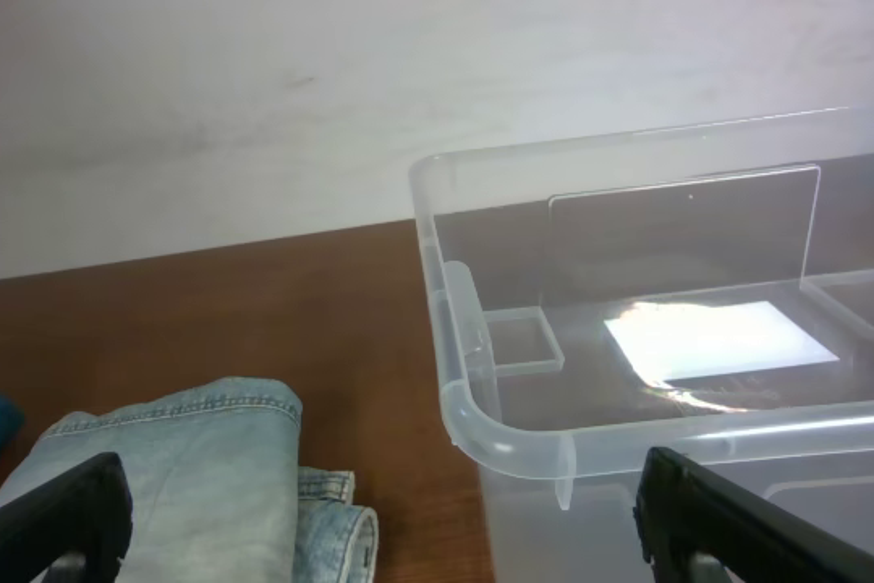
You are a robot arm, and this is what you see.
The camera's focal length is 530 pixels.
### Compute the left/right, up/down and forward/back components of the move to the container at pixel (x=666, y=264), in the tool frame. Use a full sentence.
Measured from the fingertips in the end effector's frame, the container at pixel (x=666, y=264) lies 0.209 m right, 0.082 m down and 0.293 m forward.

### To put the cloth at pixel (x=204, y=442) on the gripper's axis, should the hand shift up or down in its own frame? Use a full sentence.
To aim directly at the cloth at pixel (x=204, y=442), the end effector must shift, in its own frame, down.

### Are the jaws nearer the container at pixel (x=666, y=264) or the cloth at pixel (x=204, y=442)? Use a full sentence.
For the container at pixel (x=666, y=264) versus the cloth at pixel (x=204, y=442), the item nearer the tool tip is the cloth.

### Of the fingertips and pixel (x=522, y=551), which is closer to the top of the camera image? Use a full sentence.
The fingertips are closer to the top edge than pixel (x=522, y=551).

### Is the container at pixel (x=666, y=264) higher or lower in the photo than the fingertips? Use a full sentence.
In the photo, the container at pixel (x=666, y=264) appears higher than the fingertips.

